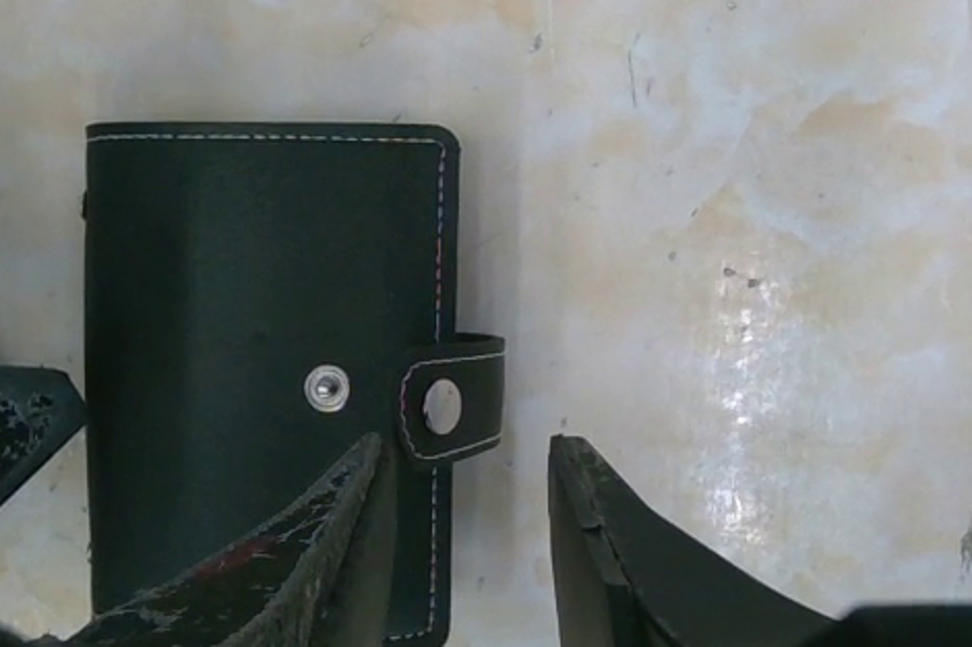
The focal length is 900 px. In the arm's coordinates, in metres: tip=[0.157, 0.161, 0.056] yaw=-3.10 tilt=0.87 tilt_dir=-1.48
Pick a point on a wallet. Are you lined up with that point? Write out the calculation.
Wallet: pixel (276, 344)
Going straight down, the gripper lands at: (484, 433)
Error right in the picture: about -0.041 m
Error up in the picture: about 0.017 m
Picture right, in the arm's axes = (cos(yaw), sin(yaw)) = (cos(-3.10), sin(-3.10)) = (-0.999, -0.042)
Picture up, in the arm's axes = (-sin(yaw), cos(yaw)) = (0.042, -0.999)
Move = error right * picture right + error up * picture up = -0.041 * (-0.999, -0.042) + 0.017 * (0.042, -0.999) = (0.042, -0.015) m
Target = tip + move = (0.157, 0.161) + (0.042, -0.015) = (0.199, 0.146) m
Distance to move = sqrt(0.042^2 + (-0.015)^2) = 0.045 m
Lined up (within 0.02 m)? 0.045 >= 0.02, so no
